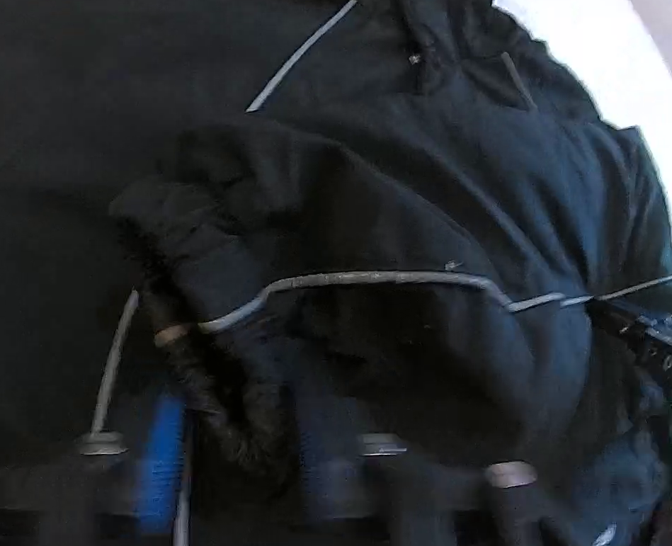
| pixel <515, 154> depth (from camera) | 8.3 inches |
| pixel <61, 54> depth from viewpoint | 4.8 inches |
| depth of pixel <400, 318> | 5.5 inches |
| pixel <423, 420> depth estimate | 6.2 inches |
